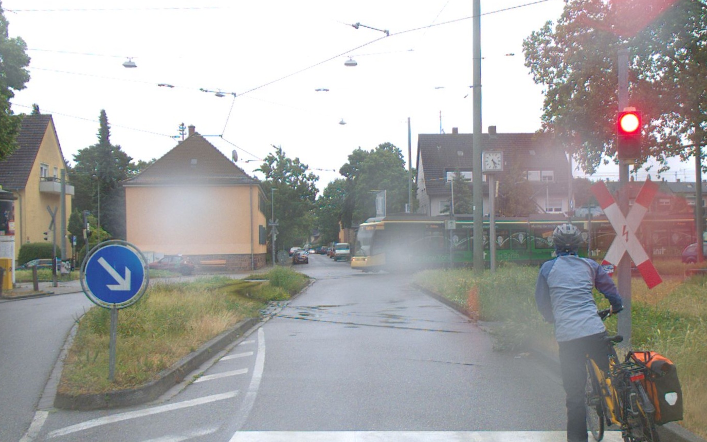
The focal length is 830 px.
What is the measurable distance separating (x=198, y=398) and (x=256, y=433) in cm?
70

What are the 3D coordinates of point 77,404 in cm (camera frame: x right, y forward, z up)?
(-272, 830, -172)

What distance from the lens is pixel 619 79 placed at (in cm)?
3344

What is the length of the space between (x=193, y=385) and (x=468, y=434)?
337 cm

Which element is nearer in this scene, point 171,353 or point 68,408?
point 68,408

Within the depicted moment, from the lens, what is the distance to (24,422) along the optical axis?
821 cm

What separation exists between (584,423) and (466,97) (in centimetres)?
2274

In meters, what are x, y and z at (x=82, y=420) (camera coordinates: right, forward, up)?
(-2.72, 8.44, -1.91)

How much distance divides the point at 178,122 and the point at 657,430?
18.8 ft

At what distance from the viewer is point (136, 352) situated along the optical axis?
10757 mm

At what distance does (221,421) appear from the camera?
24.1 feet

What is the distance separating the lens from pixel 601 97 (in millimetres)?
35036

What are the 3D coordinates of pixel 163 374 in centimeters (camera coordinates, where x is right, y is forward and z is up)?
(-201, 887, -155)

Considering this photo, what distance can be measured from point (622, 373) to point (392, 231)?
43209mm

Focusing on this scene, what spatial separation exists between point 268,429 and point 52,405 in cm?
215

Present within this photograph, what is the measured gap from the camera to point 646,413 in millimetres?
5216

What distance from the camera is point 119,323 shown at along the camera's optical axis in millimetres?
12934

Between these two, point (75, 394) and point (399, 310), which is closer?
point (75, 394)

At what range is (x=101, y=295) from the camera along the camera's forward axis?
869 centimetres

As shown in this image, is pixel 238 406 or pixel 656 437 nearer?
pixel 656 437

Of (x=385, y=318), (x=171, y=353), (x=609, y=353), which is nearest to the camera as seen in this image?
(x=609, y=353)

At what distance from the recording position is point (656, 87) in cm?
3592

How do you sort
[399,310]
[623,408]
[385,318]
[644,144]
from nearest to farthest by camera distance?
[623,408], [385,318], [399,310], [644,144]
